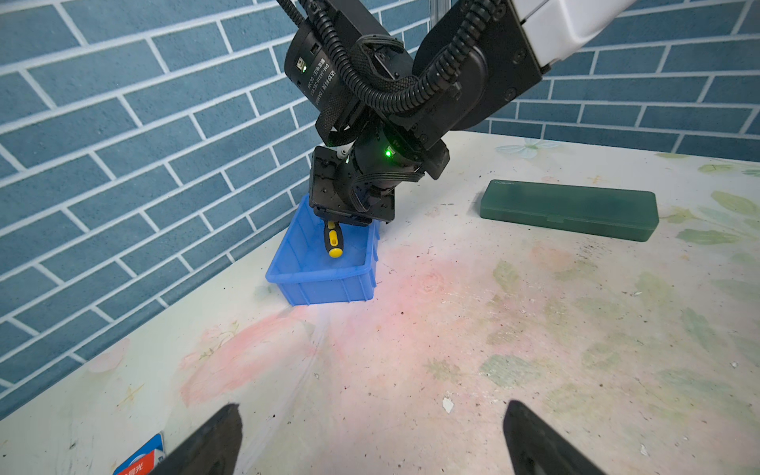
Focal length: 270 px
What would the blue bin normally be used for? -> Holding or sorting small items
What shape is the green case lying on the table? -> It is a long, flat rectangular box.
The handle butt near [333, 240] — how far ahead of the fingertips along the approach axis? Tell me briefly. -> Estimated 238 mm.
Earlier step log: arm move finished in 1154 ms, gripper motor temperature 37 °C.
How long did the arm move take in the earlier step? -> 1154 ms
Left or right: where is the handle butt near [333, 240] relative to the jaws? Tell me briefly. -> Left!
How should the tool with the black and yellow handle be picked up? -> Grip it firmly by its handle
